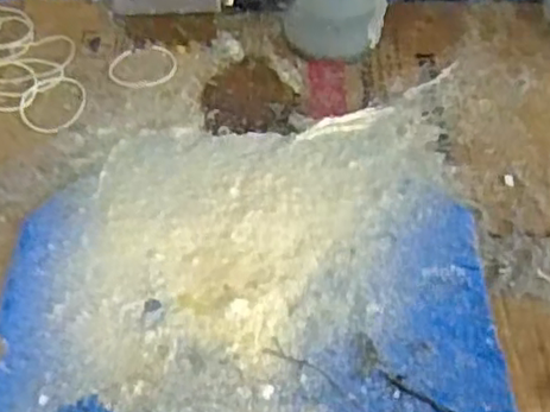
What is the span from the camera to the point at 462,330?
1.505 ft

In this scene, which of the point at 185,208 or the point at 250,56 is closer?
the point at 185,208

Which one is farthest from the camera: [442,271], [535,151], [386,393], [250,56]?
[250,56]

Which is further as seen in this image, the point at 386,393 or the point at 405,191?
the point at 405,191

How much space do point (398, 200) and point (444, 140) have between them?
0.238ft

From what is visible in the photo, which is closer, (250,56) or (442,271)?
(442,271)

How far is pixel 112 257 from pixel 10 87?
0.181 meters

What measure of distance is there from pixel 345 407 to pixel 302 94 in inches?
9.91

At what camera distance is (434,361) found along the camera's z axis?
448 millimetres

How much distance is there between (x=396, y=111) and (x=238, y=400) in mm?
253

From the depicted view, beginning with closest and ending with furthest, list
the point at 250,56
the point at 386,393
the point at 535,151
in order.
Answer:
the point at 386,393, the point at 535,151, the point at 250,56

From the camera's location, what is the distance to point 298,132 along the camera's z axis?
55.9 cm

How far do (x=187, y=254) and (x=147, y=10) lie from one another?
0.836 feet

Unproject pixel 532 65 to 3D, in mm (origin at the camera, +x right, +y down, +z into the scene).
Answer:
(202, -110, 594)

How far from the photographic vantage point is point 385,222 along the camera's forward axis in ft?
1.647

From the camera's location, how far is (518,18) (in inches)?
24.79

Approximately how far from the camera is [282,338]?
0.457m

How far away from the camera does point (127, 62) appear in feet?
1.992

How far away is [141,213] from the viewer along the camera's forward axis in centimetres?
50.7

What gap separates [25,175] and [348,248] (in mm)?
228

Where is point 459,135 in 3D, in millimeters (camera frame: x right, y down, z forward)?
(135, -51, 560)

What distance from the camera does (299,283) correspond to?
1.565 ft

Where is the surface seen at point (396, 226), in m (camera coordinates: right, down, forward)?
(0.079, 0.013, 0.501)
